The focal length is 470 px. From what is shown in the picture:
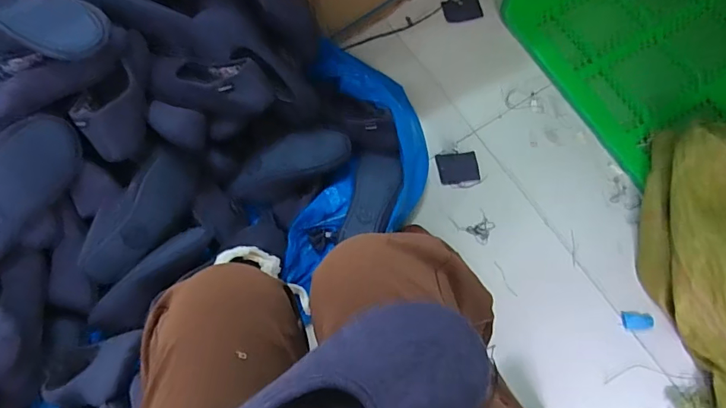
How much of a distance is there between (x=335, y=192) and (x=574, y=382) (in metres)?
0.521

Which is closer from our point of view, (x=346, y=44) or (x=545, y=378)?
(x=545, y=378)

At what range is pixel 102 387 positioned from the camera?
0.651m

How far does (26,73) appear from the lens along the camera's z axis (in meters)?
0.713

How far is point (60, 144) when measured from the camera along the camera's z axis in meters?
0.746

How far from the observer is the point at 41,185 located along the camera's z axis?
74.4 centimetres

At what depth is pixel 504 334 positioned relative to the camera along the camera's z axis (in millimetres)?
808

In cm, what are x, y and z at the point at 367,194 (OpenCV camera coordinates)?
(0.9, -1.7, 81.6)

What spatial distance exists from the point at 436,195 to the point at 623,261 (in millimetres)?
362

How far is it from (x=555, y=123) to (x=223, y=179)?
651mm

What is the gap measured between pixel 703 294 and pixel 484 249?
355mm

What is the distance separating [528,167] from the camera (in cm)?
89.8

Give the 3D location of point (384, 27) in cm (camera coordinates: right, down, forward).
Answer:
(4.8, -39.2, 103.3)

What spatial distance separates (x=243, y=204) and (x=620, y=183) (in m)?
0.707

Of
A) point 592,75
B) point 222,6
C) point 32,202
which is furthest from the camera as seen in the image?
point 592,75

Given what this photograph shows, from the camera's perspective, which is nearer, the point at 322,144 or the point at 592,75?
the point at 322,144

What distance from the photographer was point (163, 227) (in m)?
0.774

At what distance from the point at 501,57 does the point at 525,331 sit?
1.827 ft

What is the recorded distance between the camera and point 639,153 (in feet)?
2.890

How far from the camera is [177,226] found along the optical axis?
2.608ft

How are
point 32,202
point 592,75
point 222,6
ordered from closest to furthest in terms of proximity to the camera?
point 32,202 < point 222,6 < point 592,75

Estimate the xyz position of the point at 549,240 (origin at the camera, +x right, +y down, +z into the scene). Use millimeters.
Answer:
(346, 67, 848)

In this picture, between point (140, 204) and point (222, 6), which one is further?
point (222, 6)
